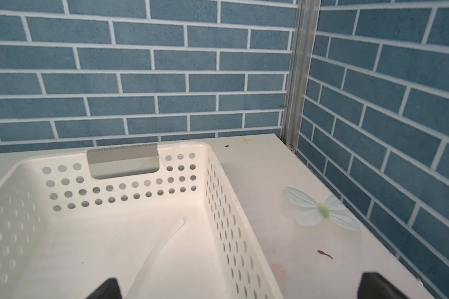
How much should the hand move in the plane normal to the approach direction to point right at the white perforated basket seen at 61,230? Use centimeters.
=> left: 21.4; down: 13.1
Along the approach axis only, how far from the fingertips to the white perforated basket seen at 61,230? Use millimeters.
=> 158
